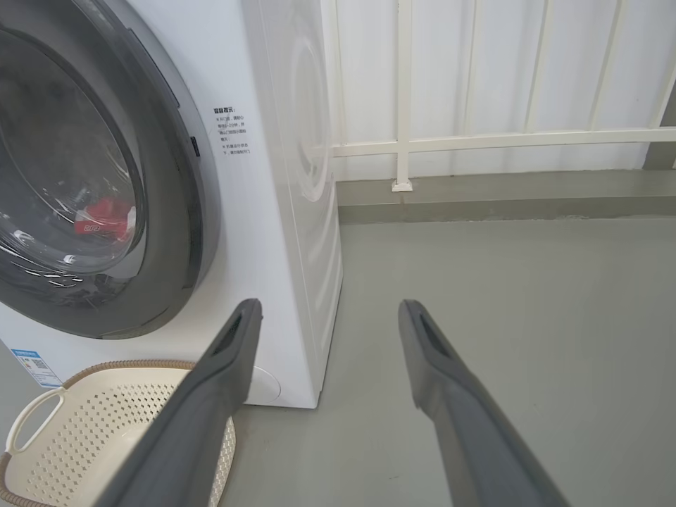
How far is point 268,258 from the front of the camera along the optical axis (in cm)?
41.7

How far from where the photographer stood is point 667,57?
1093 millimetres

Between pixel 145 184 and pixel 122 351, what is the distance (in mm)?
344

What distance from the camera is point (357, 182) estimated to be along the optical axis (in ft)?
4.567

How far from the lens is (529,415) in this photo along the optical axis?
0.550 metres

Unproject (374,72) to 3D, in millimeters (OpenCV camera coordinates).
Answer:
(118, -586, 1179)

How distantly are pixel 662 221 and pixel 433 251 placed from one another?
68.3 cm

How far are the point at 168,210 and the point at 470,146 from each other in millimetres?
1135

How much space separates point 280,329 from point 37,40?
1.312 ft

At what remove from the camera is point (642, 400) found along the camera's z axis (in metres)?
0.554

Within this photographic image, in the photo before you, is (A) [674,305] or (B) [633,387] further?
(A) [674,305]

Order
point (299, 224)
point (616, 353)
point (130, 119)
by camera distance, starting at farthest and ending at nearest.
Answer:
1. point (616, 353)
2. point (299, 224)
3. point (130, 119)

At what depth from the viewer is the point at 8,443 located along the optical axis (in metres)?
0.404

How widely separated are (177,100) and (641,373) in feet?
2.670

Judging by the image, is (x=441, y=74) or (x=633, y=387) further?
(x=441, y=74)

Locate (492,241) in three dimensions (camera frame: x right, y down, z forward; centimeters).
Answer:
(45.6, -3.3, 105.0)

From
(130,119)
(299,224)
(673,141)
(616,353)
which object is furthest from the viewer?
(673,141)

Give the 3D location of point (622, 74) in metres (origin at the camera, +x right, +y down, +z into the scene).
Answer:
(0.883, -0.556, 1.129)

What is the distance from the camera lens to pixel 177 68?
328 mm

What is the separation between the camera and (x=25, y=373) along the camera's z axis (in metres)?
0.712

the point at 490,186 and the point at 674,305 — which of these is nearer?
the point at 674,305

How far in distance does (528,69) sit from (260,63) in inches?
44.10

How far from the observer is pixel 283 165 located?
406mm
